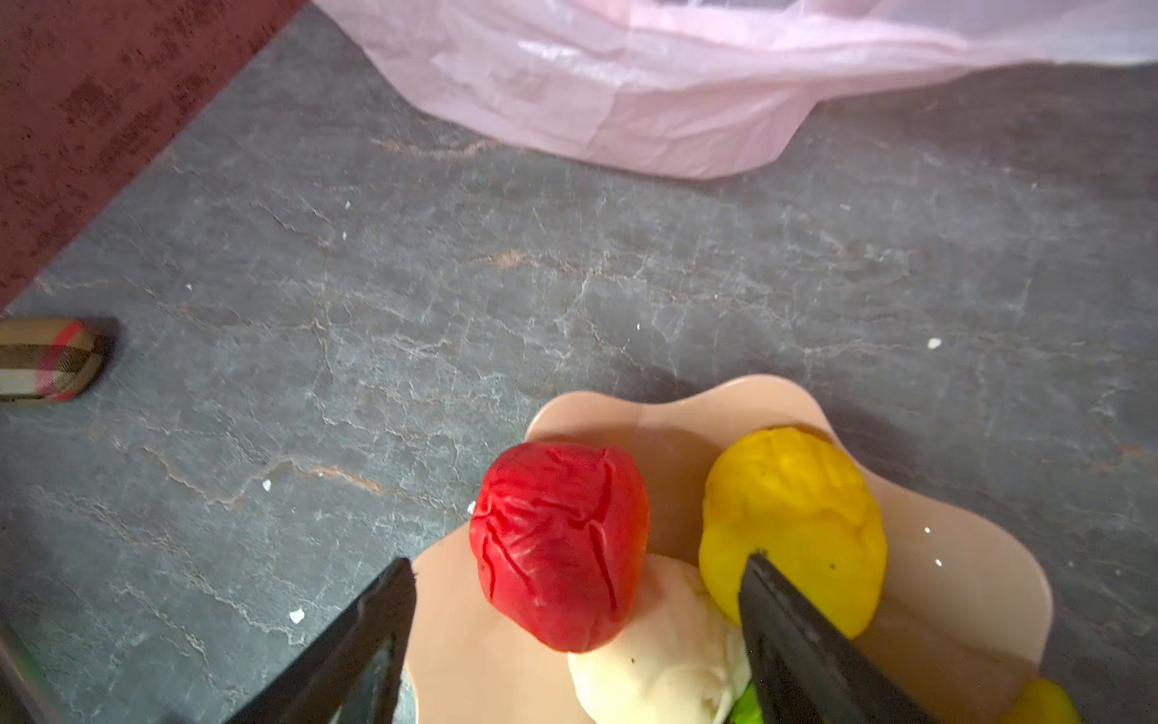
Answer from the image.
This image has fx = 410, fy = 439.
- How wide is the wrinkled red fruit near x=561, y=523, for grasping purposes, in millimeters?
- 62 millimeters
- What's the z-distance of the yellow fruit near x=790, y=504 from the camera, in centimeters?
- 14.2 centimeters
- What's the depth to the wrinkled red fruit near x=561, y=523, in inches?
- 5.4 inches
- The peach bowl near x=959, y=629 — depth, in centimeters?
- 15.3 centimeters
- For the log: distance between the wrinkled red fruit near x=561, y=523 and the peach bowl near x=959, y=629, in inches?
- 6.2 inches
